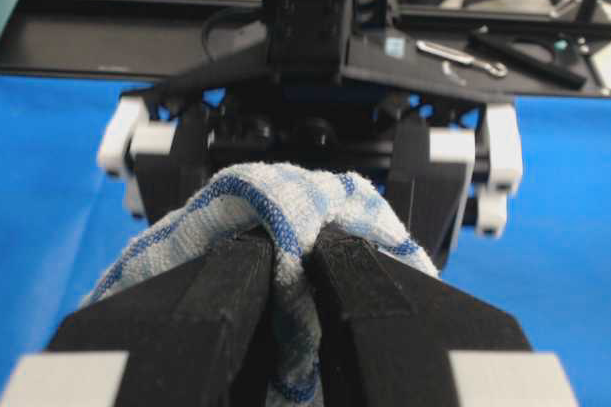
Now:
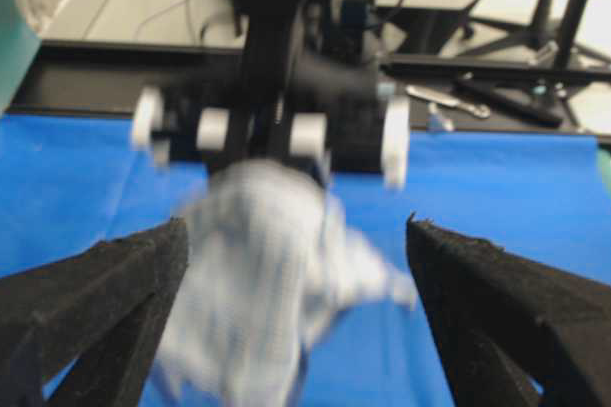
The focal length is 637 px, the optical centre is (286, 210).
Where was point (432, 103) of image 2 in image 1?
[445, 60]
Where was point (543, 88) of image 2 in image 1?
[564, 43]
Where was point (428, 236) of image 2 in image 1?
on the gripper
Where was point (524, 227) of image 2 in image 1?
[544, 202]
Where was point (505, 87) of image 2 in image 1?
[524, 42]
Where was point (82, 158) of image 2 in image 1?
[65, 124]
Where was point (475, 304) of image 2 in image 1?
on the gripper
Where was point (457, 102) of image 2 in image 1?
[472, 59]
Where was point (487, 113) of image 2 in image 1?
[504, 71]
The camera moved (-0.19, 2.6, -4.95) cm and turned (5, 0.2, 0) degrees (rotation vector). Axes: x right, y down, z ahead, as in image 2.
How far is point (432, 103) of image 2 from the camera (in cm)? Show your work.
Same point in image 1: (445, 60)
Lens distortion: small
With the camera's turn undone = (445, 60) rotated by (-5, -0.2, 0) degrees = (440, 118)
Parallax in y = 118 - 103 = 15 px
Pixels from centre = 118 - 210 = -92 px
Depth = (focal length * move down - pixels from centre * move ahead) / parallax = (637 * 2.6 - (-92) * (-4.95)) / 15 = (1656.2 - 455.4) / 15 = 1200.8 / 15 = 80.1 cm
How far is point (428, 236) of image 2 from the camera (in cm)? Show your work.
Same point in image 1: it moves with the camera, so can't triangulate
Depth ~ 14.5 cm
